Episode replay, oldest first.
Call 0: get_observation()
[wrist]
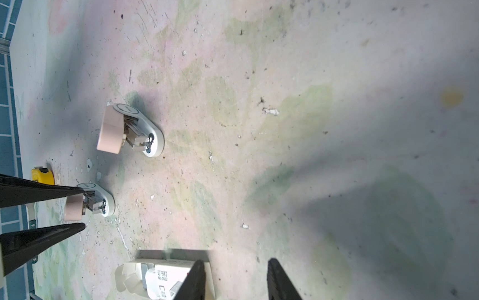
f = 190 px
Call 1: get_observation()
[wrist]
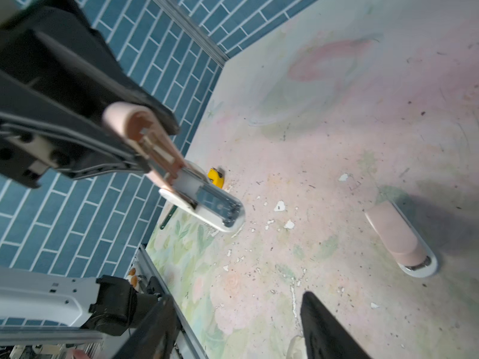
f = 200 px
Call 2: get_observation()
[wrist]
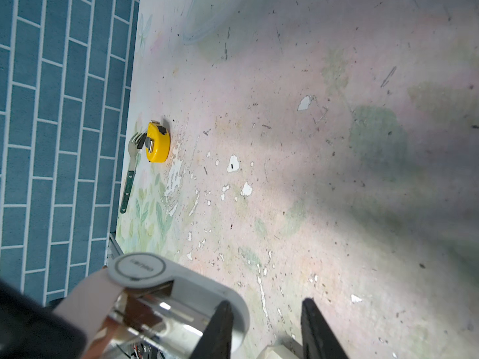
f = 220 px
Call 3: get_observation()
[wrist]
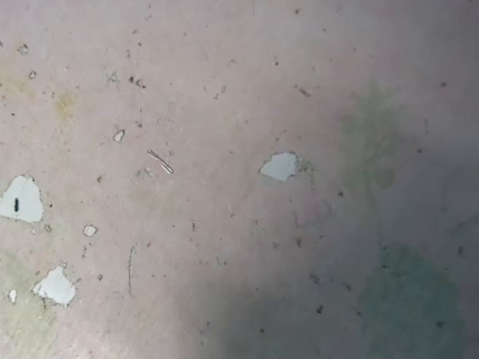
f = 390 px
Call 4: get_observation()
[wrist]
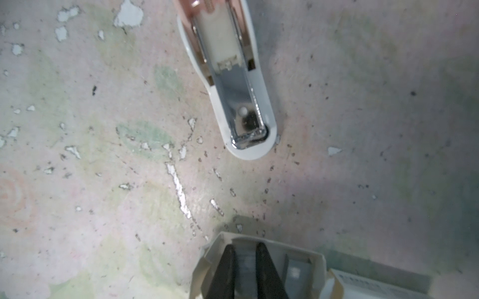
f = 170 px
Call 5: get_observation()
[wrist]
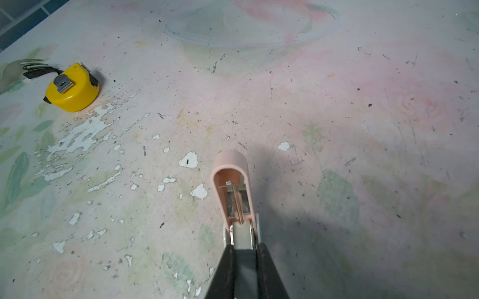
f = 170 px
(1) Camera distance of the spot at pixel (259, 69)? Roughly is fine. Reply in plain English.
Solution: Looks like 22cm.
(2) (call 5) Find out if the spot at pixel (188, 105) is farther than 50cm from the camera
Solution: no
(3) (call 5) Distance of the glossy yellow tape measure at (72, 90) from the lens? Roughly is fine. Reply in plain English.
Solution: 22cm, roughly.
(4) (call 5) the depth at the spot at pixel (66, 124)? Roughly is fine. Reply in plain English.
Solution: Roughly 23cm.
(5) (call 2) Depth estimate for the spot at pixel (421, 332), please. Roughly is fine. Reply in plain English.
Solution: Maybe 11cm.
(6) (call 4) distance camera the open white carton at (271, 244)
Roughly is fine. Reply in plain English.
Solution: The open white carton at (271, 244) sits about 9cm away.
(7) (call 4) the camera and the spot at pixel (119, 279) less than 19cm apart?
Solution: yes
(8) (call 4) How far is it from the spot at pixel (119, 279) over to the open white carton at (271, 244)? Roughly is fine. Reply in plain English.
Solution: That's roughly 10cm.
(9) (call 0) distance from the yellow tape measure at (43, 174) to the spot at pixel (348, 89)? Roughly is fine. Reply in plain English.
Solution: About 53cm apart.
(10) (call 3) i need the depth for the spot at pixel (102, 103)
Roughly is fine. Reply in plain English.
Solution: 15cm or so.
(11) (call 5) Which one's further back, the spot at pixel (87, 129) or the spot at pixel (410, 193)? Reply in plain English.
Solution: The more distant is the spot at pixel (87, 129).
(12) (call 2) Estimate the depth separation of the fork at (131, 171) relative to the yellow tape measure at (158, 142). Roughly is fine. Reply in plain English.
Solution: 16cm behind.
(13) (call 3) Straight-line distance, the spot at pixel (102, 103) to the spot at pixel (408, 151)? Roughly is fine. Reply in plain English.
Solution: Just about 11cm.
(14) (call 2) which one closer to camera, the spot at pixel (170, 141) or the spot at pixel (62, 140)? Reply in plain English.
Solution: The spot at pixel (170, 141), by the look of it.
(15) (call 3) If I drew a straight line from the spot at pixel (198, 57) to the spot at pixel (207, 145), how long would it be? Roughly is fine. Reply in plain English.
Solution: Roughly 3cm.
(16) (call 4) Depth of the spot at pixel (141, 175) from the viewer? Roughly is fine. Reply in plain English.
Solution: Around 10cm.
